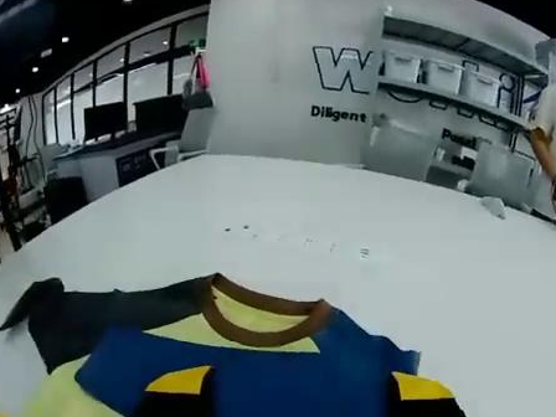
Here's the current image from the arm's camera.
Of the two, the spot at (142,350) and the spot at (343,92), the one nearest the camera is the spot at (142,350).
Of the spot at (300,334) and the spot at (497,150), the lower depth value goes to the spot at (300,334).
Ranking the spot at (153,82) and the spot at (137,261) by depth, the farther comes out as the spot at (153,82).
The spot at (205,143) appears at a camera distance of 203 cm.
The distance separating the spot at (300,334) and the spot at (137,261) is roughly 27 cm.
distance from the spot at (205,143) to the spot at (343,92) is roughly 136 cm
